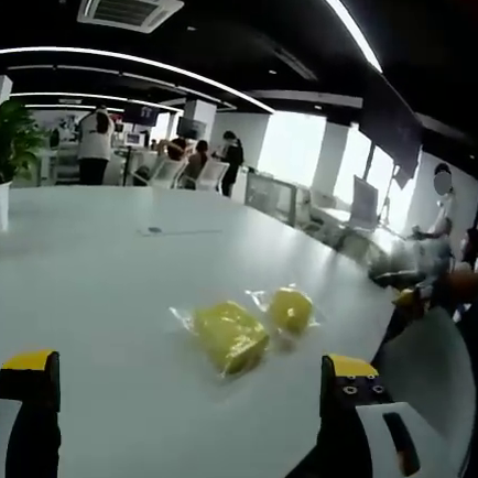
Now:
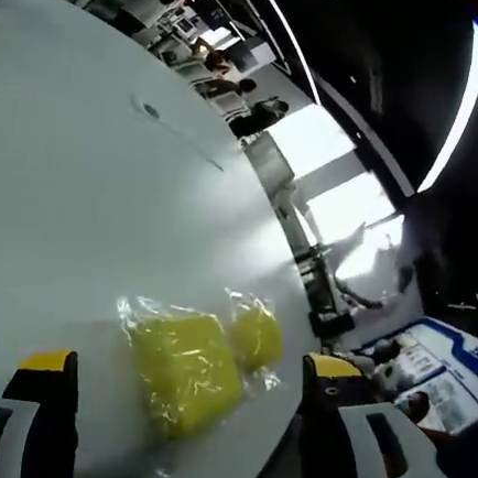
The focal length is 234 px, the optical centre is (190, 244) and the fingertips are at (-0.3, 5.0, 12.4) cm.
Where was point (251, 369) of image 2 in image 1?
[294, 328]
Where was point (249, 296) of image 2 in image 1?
[273, 289]
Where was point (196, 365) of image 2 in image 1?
[234, 330]
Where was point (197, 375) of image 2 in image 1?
[237, 335]
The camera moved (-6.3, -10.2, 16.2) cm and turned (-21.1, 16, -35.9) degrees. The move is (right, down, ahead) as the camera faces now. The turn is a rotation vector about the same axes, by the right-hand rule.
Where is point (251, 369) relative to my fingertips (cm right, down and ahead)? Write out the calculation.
In image 1: (294, 328)
Lens distortion: noticeable, but triangulation still works here
Corrected for the turn = (294, 328) rotated by (21.1, -16, 35.9) degrees = (186, 261)
Disparity in y = 261 - 369 = -108 px
Pixels from centre = 261 - 244 = 17 px
Depth = (focal length · move down - pixels from centre · move ahead) / disparity = (234 · (-10.2) - 17 · 16.2) / (-108) = (-2386.8 - 275.4) / (-108) = -2662.2 / (-108) = 24.6 cm
Right of the camera ≈ 7.4 cm
Down from the camera ≈ 15.1 cm
Offset = (right, down, depth) - fingertips = (7.4, 15.1, 24.6) - (-0.3, 5.0, 12.4) = (7.7, 10.1, 12.2) cm
Between the fingers? no
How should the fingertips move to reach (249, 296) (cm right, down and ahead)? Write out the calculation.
In image 1: (273, 289)
Lens distortion: too large to triangulate
Depth ≈ 35.7 cm
Right of the camera ≈ 9.3 cm
Down from the camera ≈ 8.4 cm
Offset = (right, down, depth) - fingertips = (9.3, 8.4, 35.7) - (-0.3, 5.0, 12.4) = (9.6, 3.4, 23.3) cm
Between the fingers? no
